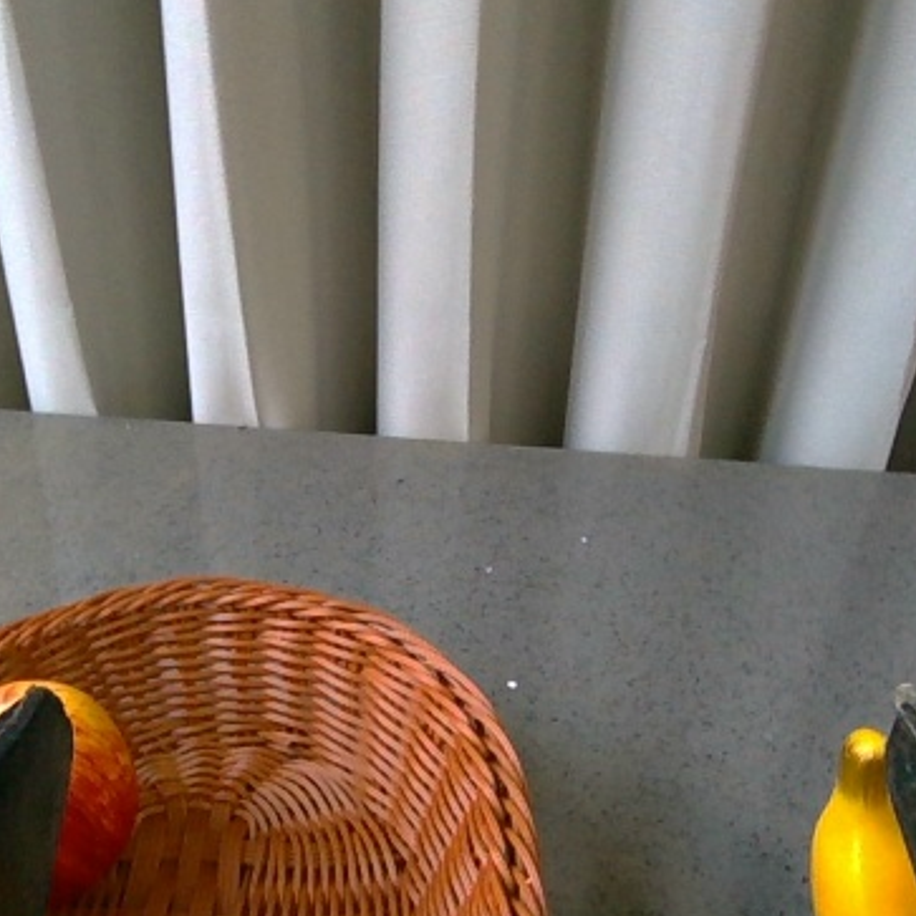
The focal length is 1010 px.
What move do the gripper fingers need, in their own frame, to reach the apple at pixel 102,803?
left: 9.7 cm; down: 17.4 cm; forward: 15.6 cm
